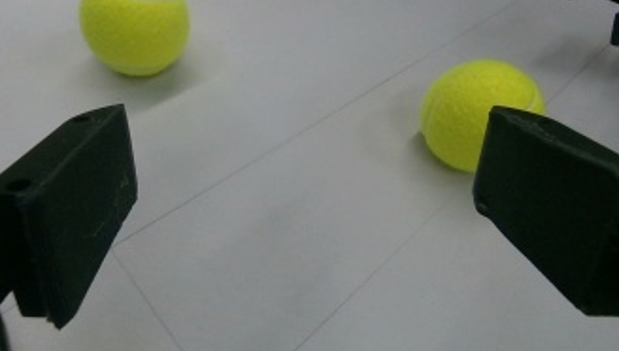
Now determine: point <172, 144> or point <133, 319>, which is farther from the camera? Answer in a sentence.
Answer: That's point <172, 144>.
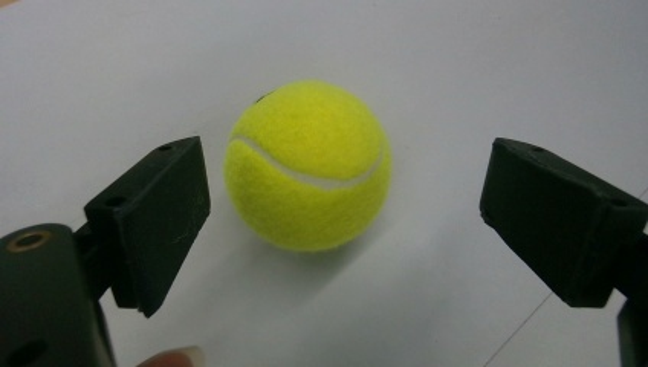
Now determine: point <506, 185> or point <268, 259>, which is farther from the camera? Answer in a sentence.
Answer: That's point <268, 259>.
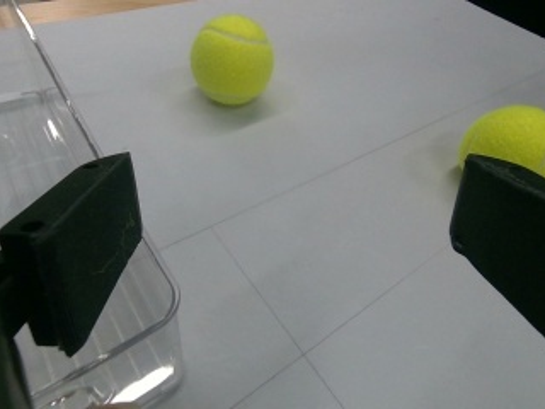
Now determine: point <97, 312> or point <137, 268>, which is farther from the camera? Answer in a sentence.
Answer: That's point <137, 268>.
